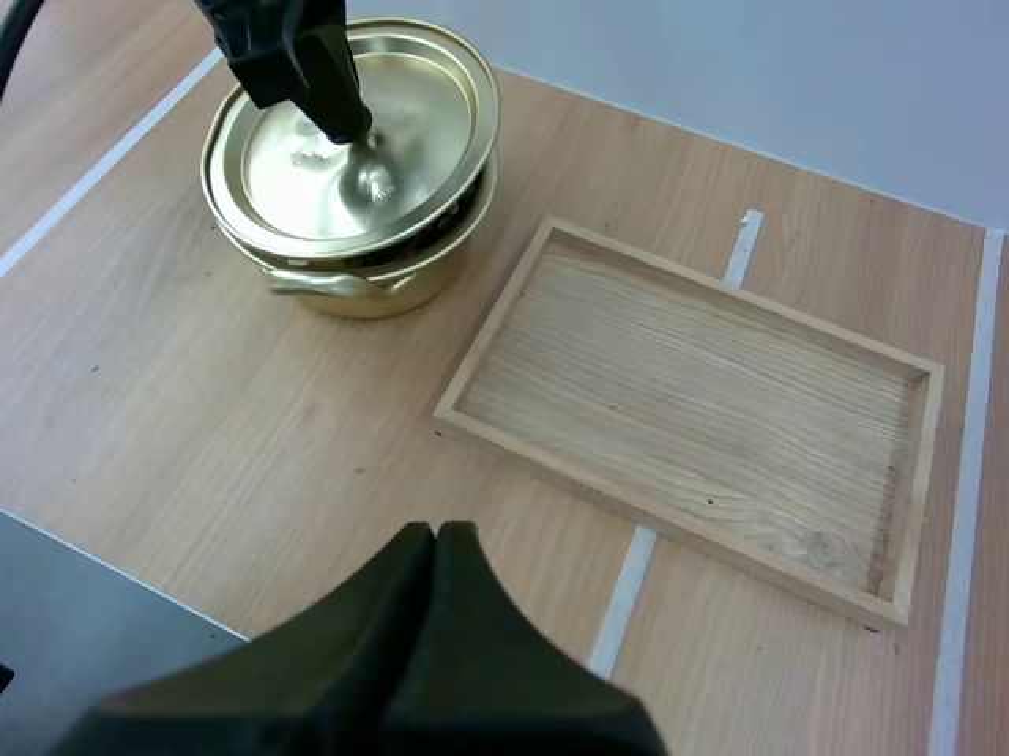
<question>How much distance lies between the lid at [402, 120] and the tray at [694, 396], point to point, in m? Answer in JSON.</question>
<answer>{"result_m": 0.233}</answer>
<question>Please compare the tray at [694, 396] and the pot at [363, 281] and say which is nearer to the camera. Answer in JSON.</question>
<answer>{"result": "pot"}</answer>
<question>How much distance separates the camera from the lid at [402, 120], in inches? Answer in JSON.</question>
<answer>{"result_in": 13.6}</answer>
